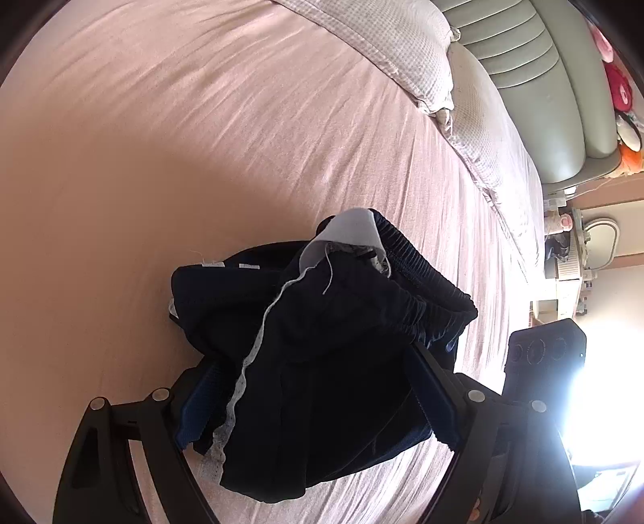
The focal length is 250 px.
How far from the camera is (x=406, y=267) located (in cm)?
11.9

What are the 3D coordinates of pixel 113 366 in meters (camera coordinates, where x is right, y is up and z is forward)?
(-0.090, -0.039, 0.076)

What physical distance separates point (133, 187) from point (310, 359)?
0.111 meters

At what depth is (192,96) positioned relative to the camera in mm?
101

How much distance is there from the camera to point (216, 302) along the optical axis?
8.9cm

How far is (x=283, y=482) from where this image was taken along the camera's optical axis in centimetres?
7.4

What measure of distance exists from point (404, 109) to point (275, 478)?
1.062 ft

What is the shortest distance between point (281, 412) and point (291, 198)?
0.107 m

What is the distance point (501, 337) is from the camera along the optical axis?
0.353 m

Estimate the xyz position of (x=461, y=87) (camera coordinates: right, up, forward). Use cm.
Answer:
(24.3, 32.2, 27.6)

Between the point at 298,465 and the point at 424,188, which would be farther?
the point at 424,188

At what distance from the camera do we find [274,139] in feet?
0.427

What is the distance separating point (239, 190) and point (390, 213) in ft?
0.376

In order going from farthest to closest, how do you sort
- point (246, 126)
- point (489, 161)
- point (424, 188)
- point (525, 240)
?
point (525, 240)
point (489, 161)
point (424, 188)
point (246, 126)

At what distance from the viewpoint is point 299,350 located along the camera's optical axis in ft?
0.296

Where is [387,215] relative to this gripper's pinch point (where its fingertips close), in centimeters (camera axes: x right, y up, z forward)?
(5.2, 8.1, 4.7)

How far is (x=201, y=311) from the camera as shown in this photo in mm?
88

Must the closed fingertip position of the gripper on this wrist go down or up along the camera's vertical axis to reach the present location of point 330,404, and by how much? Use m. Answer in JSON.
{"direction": "down", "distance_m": 0.018}

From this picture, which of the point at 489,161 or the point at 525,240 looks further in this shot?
the point at 525,240

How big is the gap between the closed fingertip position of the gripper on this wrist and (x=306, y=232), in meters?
0.060

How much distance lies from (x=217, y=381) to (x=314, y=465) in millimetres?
57

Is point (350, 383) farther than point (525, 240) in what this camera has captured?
No

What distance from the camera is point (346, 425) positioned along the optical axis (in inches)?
3.69

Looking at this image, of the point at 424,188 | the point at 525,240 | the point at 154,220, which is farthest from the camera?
the point at 525,240

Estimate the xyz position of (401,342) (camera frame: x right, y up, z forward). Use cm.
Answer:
(3.6, -2.8, 10.1)

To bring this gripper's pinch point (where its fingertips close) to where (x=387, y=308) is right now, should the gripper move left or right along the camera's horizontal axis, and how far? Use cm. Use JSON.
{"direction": "right", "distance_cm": 2.8}

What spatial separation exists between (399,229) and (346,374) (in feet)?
0.419
